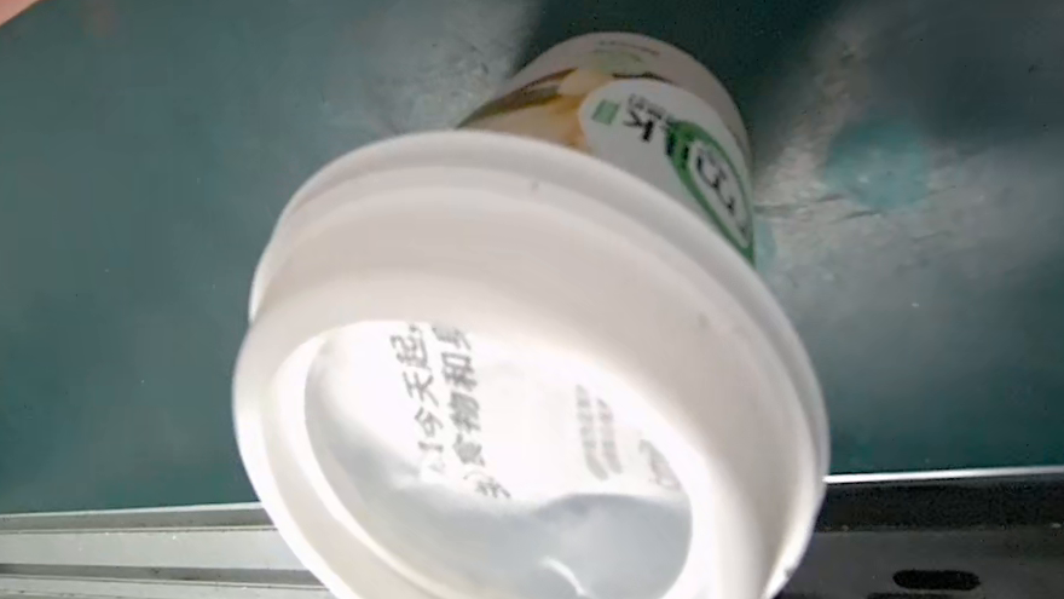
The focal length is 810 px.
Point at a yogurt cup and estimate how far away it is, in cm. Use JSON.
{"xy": [530, 404], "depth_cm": 8.5}
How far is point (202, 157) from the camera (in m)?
0.191
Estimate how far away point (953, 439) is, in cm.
15.4
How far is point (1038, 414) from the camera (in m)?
0.145
